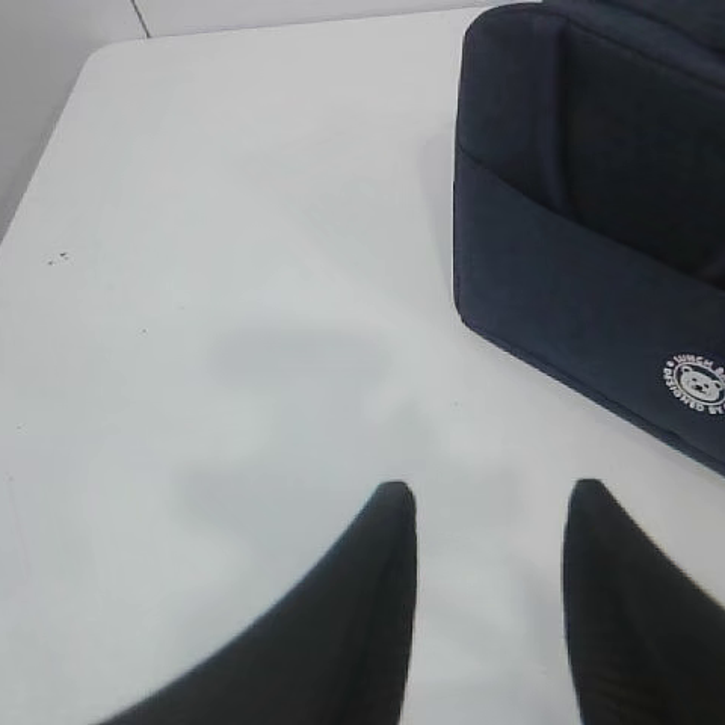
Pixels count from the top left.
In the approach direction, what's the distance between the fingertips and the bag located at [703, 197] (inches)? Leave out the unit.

6.7

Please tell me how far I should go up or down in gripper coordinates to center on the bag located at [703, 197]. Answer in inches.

up by 0.9

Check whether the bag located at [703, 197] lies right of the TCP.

yes

